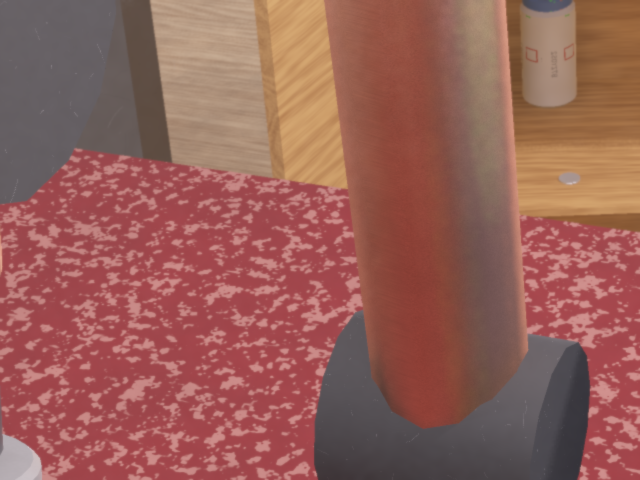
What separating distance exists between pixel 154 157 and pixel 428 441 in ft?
4.617

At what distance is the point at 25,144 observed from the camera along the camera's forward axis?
0.468 metres

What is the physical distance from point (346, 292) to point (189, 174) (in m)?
0.192

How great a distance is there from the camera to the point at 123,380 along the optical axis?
3.855 ft

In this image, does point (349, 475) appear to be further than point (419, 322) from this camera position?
Yes

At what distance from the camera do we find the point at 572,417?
2.942 ft

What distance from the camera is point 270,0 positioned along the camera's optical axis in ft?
5.772

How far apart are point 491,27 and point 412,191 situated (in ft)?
0.240

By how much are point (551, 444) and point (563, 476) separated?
3.4cm

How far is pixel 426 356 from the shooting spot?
836mm

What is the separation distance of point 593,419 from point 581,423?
197 millimetres

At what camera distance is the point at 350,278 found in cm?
124.8

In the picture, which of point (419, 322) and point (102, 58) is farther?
point (419, 322)

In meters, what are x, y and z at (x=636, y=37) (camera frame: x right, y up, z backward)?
(0.388, 0.248, -2.466)

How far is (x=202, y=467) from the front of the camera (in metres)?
1.099

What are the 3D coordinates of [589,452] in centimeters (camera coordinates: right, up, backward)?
(14.5, -11.5, -108.3)

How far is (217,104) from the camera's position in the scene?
318.5 cm

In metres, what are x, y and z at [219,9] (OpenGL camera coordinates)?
(-0.174, 0.400, -3.485)

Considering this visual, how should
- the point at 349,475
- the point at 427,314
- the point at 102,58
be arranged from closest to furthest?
the point at 102,58
the point at 427,314
the point at 349,475

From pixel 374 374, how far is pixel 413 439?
0.108 feet

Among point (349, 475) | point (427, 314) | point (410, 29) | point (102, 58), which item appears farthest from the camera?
point (349, 475)

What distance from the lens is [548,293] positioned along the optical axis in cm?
121.6

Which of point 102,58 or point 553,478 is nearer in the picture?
point 102,58
